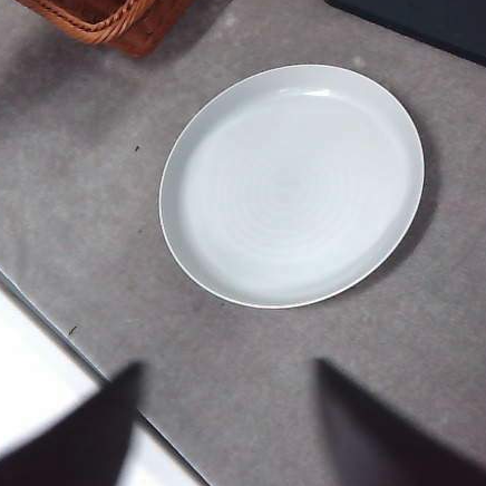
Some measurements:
Moving the white plate at (x=292, y=181) horizontally to reach the woven brown basket at (x=164, y=6): right or left?
a: right
b: left
b
Check this for me: is the white plate at (x=292, y=181) narrower than 30 cm?
a: No
b: Yes
b
On the screen, to get to the white plate at (x=292, y=181), which vertical direction does the woven brown basket at (x=164, y=6) need to take?
a: down
b: up
a
